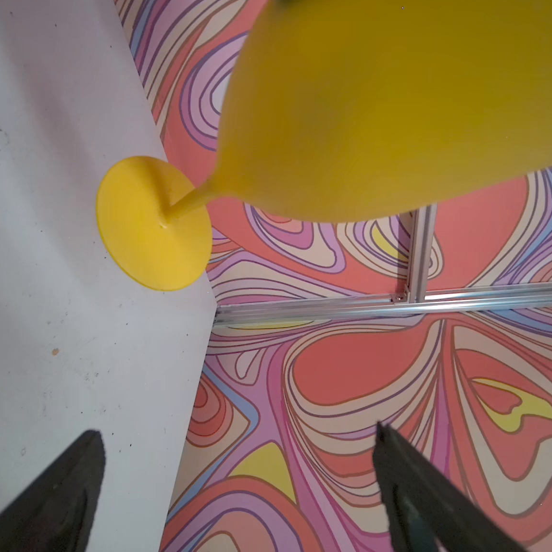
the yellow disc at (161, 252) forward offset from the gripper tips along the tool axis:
4in
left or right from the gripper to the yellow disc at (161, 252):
Left
